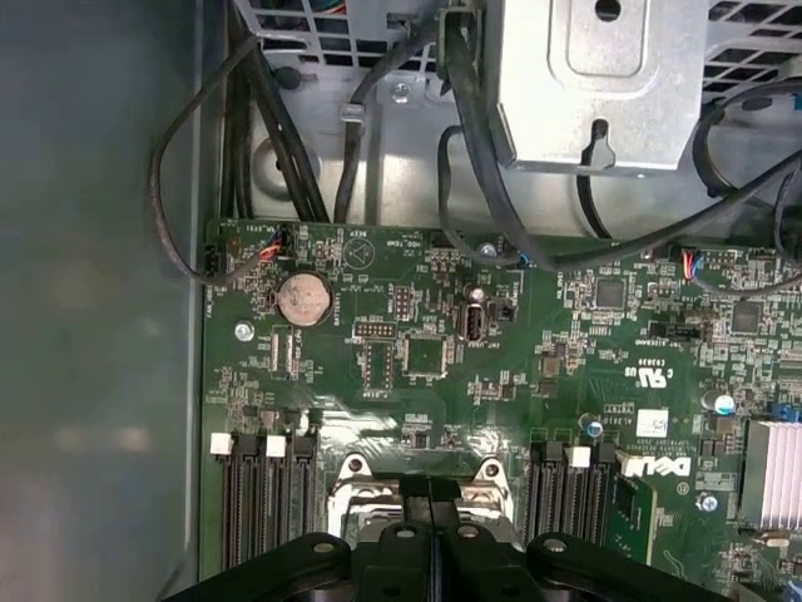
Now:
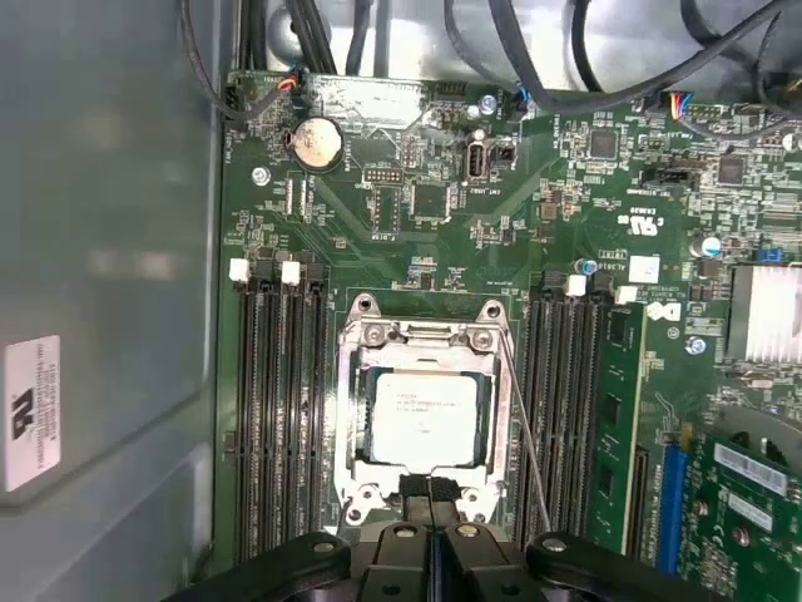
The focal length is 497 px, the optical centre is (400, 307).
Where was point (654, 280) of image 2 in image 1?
[663, 433]
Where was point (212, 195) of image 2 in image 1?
[192, 355]
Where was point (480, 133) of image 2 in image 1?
[479, 293]
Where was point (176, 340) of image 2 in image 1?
[151, 535]
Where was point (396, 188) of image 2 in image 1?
[389, 343]
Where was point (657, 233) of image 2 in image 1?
[666, 386]
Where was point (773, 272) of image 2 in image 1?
[790, 430]
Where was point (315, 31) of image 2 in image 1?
[301, 170]
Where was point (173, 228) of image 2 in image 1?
[146, 424]
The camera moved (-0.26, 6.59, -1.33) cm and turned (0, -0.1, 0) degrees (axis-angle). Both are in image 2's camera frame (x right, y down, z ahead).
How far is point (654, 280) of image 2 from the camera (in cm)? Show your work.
Same point in image 1: (663, 433)
Lens distortion: small
Corrected for the turn = (663, 433) rotated by (0, 0.1, 0) degrees = (664, 433)
Parallax in y = 433 - 280 = 153 px
Pixels from centre = 433 - 307 = 126 px
Depth = (focal length * move down - pixels from centre * move ahead) / parallax = (497 * 6.59 - 126 * (-1.33)) / 153 = (3275.23 - (-167.58)) / 153 = 3442.81 / 153 = 22.5 cm
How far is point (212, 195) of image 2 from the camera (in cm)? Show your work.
Same point in image 1: (192, 355)
Lens distortion: small
Corrected for the turn = (192, 355) rotated by (0, 0.1, 0) degrees = (193, 355)
Parallax in y = 355 - 195 = 160 px
Pixels from centre = 355 - 307 = 48 px
Depth = (focal length * move down - pixels from centre * move ahead) / parallax = (497 * 6.59 - 48 * (-1.33)) / 160 = (3275.23 - (-63.84)) / 160 = 3339.07 / 160 = 20.9 cm
